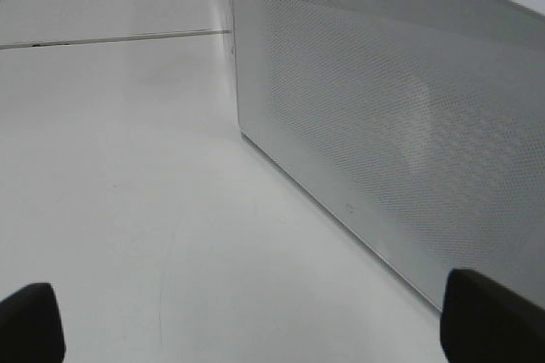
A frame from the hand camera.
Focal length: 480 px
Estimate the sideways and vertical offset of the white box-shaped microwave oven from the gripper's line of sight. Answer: Right: 0.109 m, up: 0.021 m
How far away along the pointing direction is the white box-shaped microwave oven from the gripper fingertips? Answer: 0.218 m
